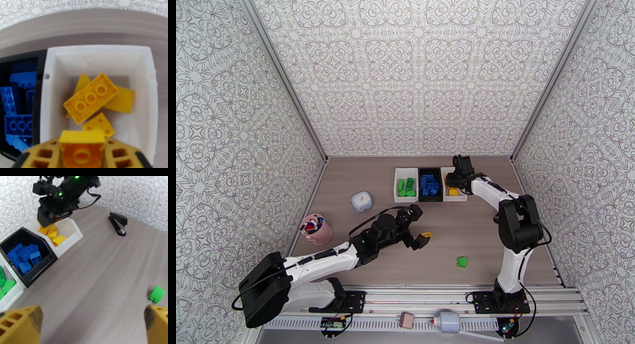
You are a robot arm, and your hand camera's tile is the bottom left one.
1. Which is closest to the pincers, the black stapler at (x=120, y=218) or the black bin at (x=39, y=272)?
A: the black stapler
B: the black bin
B
2. How far left or right should I steer the arm to line up with the blue bricks at (x=24, y=256)?
A: 0.185 m left
B: 0.185 m right
A
3. Approach-axis distance from fingertips to the blue bricks at (x=24, y=256), please.
A: 0.195 m
B: 0.121 m
A
